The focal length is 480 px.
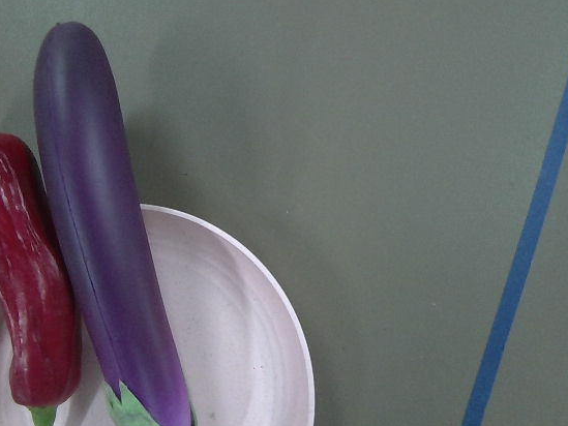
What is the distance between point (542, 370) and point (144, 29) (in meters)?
0.310

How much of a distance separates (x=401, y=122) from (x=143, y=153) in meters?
0.157

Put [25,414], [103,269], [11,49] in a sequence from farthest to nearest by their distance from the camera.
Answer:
[11,49] > [25,414] > [103,269]

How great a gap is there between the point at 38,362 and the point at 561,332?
27.7 centimetres

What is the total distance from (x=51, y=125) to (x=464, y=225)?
0.226 m

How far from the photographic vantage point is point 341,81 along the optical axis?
0.964 feet

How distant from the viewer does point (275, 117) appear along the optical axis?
291mm

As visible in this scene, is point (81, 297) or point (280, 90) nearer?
point (81, 297)

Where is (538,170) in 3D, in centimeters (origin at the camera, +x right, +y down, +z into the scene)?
(15.0, -2.5, 28.4)

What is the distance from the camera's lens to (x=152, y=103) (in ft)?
0.963

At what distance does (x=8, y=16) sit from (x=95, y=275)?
195mm

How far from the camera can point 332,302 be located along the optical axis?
276 millimetres

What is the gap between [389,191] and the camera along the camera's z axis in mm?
284

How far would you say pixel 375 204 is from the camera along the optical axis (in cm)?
28.3

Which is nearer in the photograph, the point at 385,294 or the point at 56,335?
the point at 56,335

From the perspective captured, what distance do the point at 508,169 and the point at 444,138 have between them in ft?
0.136

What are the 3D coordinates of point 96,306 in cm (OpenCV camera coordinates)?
(-8.8, 4.4, 22.3)

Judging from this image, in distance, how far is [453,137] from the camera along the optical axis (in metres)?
0.288

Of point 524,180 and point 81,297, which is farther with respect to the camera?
point 524,180

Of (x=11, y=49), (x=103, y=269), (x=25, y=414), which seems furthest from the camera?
(x=11, y=49)

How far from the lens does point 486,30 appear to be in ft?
0.972

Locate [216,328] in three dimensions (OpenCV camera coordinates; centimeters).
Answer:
(-3.8, 6.5, 27.0)

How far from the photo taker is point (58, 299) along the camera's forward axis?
229 millimetres
